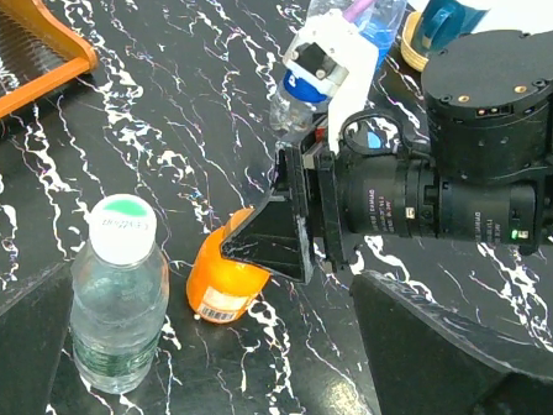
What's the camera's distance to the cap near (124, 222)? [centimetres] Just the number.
23.0
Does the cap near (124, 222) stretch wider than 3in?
no
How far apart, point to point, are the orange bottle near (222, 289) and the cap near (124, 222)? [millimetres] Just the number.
191
